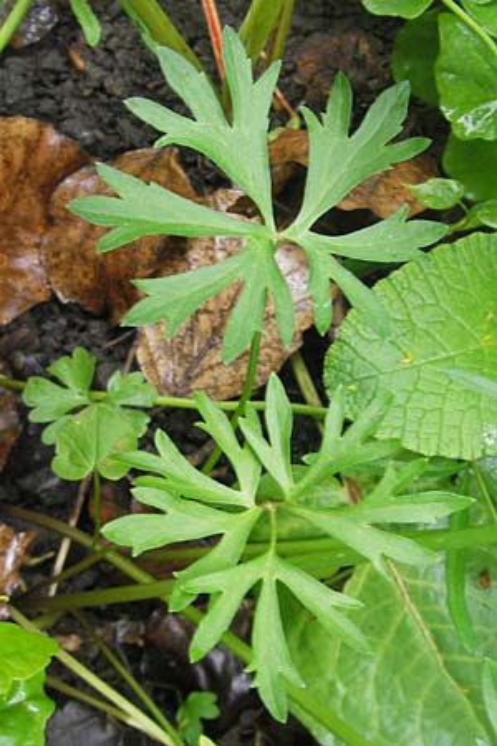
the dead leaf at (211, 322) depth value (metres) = 0.40
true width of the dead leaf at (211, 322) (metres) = 0.04
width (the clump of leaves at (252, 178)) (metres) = 0.07
